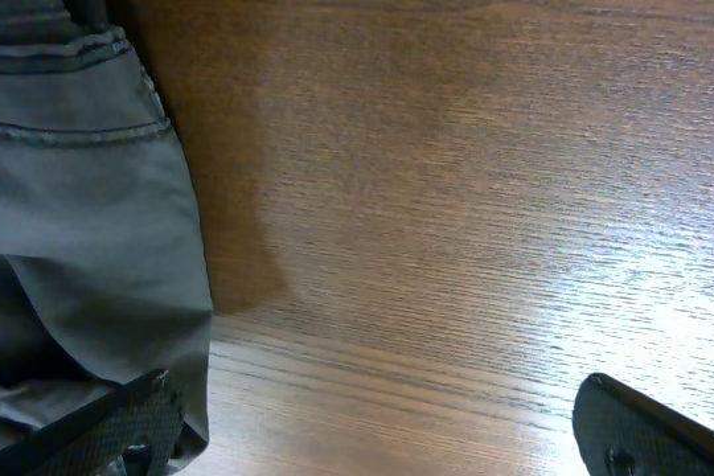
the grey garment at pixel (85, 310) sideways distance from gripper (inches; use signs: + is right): -4.6
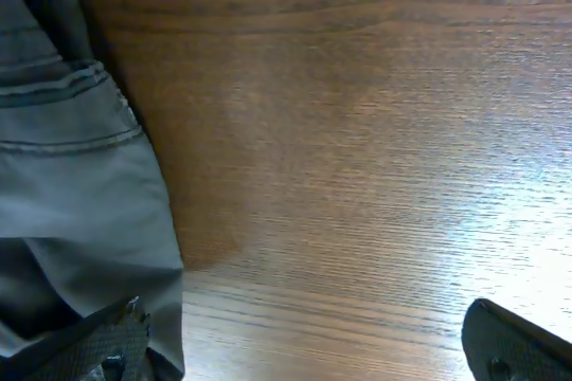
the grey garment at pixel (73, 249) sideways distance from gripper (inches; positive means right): -4.5
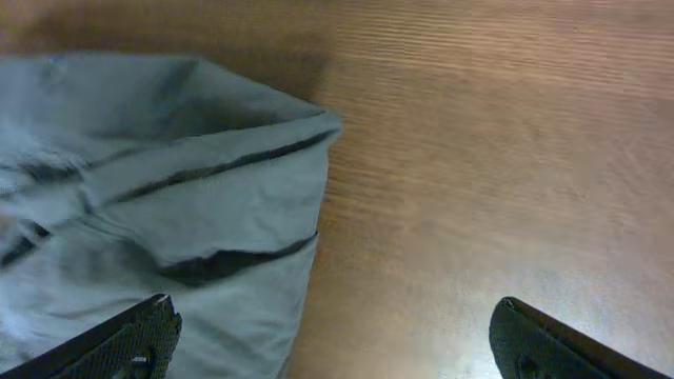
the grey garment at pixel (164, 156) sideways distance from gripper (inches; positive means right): -4.0
